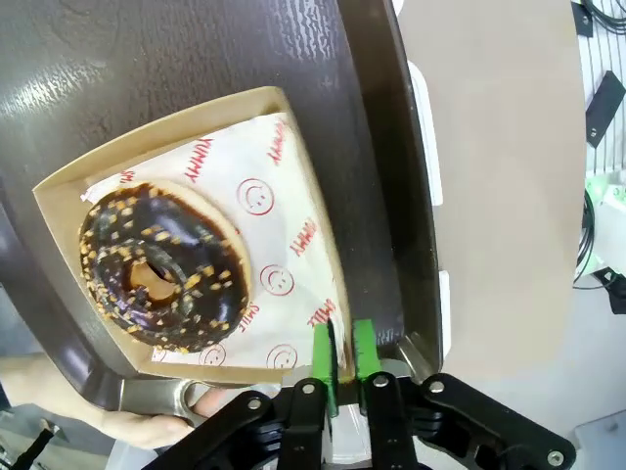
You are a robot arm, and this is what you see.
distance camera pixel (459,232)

Maybe 46.4 cm.

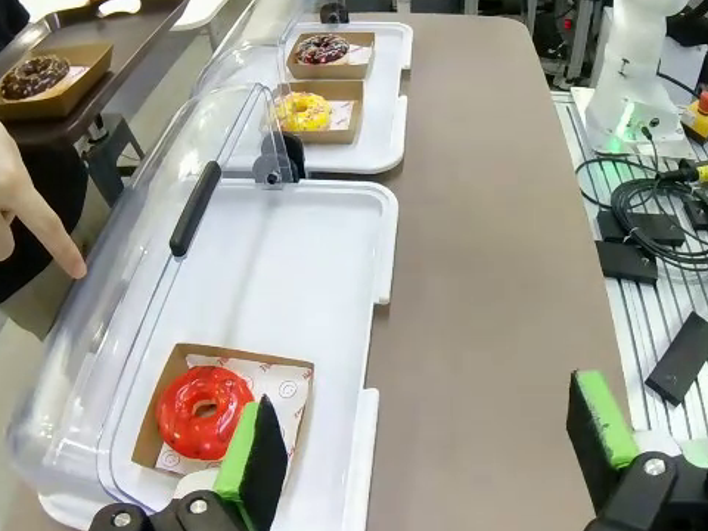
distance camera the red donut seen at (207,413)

Maybe 44.4 cm.

